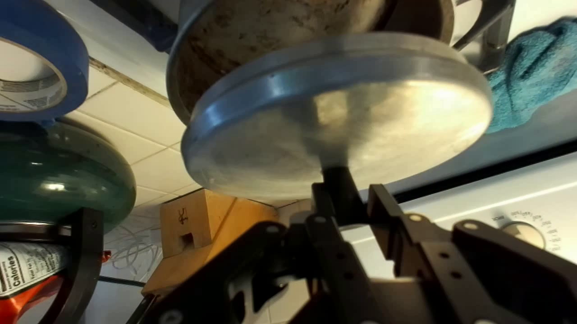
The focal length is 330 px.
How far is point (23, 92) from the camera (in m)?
0.249
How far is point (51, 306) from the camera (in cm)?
26.6
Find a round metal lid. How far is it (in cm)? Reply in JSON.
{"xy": [369, 101], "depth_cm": 11.8}
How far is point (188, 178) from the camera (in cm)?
47.3
